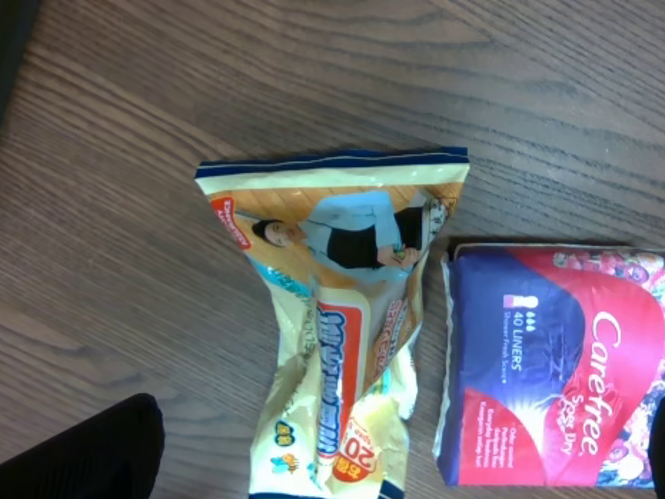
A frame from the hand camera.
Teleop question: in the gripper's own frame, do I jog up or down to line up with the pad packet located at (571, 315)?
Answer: To aim directly at the pad packet located at (571, 315), the end effector must shift, in its own frame, down.
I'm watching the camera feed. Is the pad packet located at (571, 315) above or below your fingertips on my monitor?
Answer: The pad packet located at (571, 315) appears above the fingertips in the picture.
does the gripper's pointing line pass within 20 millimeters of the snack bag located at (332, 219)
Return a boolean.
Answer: False
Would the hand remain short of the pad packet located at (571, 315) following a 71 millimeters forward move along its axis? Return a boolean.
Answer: True
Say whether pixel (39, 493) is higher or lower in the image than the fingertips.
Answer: In the image, pixel (39, 493) appears lower than the fingertips.
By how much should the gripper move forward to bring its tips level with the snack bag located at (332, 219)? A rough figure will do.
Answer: In the gripper's forward direction, the gap from the tips to the snack bag located at (332, 219) measures 133 millimeters.
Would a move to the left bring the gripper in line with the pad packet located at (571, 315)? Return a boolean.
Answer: False
